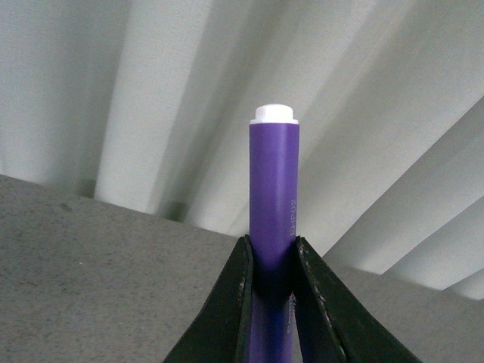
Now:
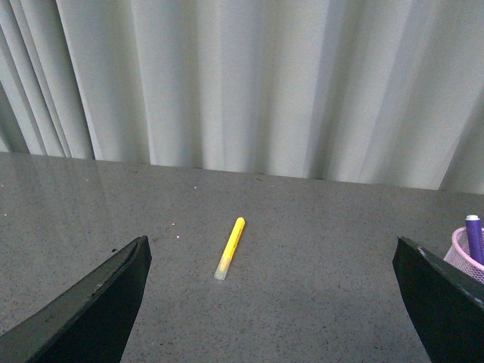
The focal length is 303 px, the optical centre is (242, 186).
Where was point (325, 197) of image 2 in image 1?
[167, 260]
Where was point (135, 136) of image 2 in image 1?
out of view
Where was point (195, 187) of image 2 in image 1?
out of view
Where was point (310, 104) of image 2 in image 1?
[172, 110]
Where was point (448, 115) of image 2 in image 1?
[362, 182]
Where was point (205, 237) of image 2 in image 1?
out of view
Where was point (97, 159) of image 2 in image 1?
out of view
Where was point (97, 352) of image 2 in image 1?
on the gripper
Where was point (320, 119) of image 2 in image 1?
[188, 136]
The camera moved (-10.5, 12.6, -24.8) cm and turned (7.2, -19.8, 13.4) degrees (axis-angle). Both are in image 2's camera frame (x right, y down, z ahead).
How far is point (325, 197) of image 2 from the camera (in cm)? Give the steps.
Match in image 1: (167, 260)
Lens distortion: small
Corrected for the turn = (167, 260) rotated by (-7.2, 19.8, -13.4) degrees = (296, 304)
Shift in y = 304 - 197 = 107 px
Pixels from centre = 304 - 186 = 118 px
Depth = (focal length * move down - pixels from centre * move ahead) / shift = (303 * 12.6 - 118 * (-24.8)) / 107 = (3817.8 - (-2926.4)) / 107 = 6744.2 / 107 = 63.0 cm
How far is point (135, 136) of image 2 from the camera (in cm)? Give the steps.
Match in image 1: out of view, so can't triangulate
Estimated depth ≈ 70.9 cm
